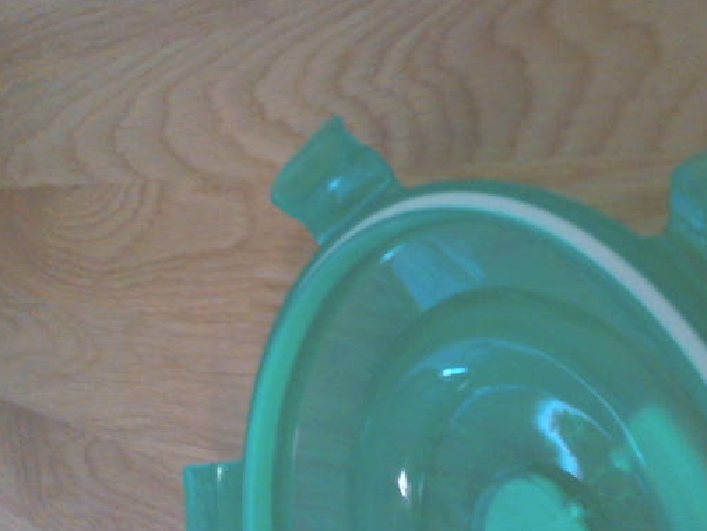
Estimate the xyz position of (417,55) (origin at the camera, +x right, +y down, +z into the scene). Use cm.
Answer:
(1.6, -5.4, 21.7)

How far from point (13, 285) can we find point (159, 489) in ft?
0.488

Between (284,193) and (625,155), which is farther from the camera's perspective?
(284,193)

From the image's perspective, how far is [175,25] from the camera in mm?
301

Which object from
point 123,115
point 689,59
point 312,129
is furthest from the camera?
point 123,115

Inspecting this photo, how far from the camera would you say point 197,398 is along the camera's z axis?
288 mm

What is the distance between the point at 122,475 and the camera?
325mm

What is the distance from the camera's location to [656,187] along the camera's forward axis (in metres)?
0.169

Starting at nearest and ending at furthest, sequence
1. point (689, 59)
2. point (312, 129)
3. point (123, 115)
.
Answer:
point (689, 59)
point (312, 129)
point (123, 115)

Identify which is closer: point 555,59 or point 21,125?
point 555,59

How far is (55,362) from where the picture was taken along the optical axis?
0.368m

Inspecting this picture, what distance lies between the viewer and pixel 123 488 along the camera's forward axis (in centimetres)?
32.5

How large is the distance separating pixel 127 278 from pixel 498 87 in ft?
0.589

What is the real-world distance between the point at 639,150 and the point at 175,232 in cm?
17.6

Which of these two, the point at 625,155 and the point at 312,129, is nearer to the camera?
the point at 625,155

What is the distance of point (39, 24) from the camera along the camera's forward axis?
38.3 centimetres

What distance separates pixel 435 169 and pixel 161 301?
13.5 cm

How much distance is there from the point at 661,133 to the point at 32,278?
30.0 cm

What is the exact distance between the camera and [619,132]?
0.573ft

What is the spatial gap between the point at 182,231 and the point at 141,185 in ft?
0.108

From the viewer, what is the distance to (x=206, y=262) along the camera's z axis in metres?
0.286

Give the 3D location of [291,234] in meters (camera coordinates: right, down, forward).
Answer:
(-0.019, -0.009, 0.253)

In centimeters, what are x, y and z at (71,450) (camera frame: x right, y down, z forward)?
(-11.5, 7.6, 35.6)
